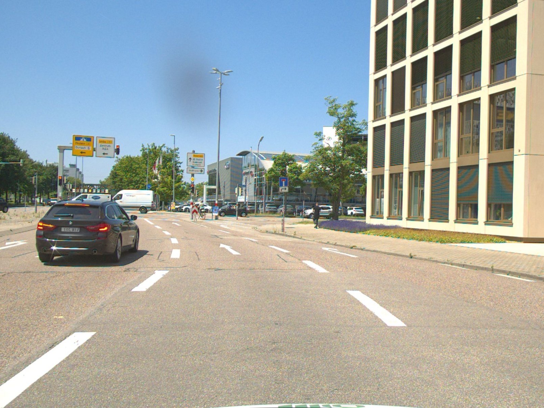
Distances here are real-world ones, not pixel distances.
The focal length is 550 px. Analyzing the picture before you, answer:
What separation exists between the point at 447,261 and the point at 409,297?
8676mm

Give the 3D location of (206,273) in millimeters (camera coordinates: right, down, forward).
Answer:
(-1335, 1362, 11357)

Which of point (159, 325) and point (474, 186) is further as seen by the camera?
point (474, 186)

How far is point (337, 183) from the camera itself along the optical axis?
53564mm

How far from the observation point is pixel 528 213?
2634 centimetres

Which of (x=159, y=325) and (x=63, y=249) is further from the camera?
(x=63, y=249)

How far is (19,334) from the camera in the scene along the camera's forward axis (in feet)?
20.5

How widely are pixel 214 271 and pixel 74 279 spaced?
2.79 meters

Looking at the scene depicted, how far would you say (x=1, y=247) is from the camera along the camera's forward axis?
55.3 ft

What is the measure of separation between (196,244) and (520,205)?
16.3m

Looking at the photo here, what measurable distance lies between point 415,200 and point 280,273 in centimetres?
2696

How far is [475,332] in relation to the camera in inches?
250

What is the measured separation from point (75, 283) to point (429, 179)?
27.9 meters

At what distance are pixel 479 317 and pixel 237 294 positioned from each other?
3.69 m

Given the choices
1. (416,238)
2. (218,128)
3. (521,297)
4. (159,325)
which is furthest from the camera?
(218,128)

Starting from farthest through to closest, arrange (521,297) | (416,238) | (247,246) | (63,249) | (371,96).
(371,96) → (416,238) → (247,246) → (63,249) → (521,297)

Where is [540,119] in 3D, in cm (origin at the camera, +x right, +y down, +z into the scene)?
(1320, -395, 2647)

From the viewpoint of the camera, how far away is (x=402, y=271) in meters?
12.9

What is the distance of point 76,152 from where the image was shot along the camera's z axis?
165 feet

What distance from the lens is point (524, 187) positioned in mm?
26387

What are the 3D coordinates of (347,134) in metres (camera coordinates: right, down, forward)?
(7.37, -6.50, 53.51)

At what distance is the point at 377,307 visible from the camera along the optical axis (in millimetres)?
8031
